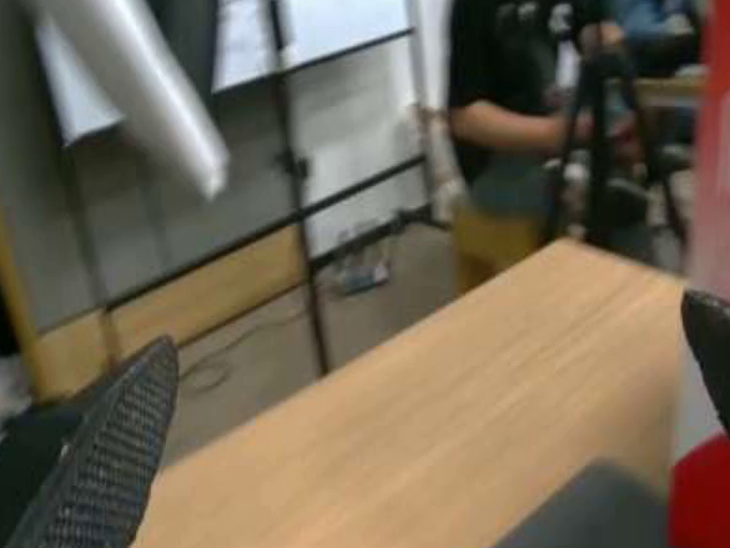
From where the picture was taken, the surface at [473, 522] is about 17 inches away.
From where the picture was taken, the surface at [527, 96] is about 56 inches away.
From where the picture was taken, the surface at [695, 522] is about 14 inches away.
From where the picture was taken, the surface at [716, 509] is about 14 inches away.
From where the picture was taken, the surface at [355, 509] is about 17 inches away.
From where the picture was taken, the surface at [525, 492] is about 17 inches away.
